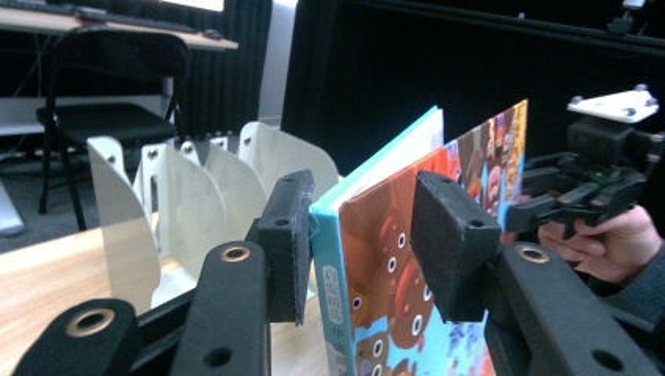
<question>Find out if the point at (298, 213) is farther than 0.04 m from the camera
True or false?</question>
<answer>true</answer>
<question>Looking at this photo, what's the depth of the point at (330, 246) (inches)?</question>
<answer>3.6 in</answer>
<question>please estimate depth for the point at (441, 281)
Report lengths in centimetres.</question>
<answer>8.3 cm</answer>
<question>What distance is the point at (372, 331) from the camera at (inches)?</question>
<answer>4.4 in</answer>
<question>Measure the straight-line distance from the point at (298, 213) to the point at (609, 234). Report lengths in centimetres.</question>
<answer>35.0 cm</answer>
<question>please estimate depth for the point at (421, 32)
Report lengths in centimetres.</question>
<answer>121.6 cm</answer>
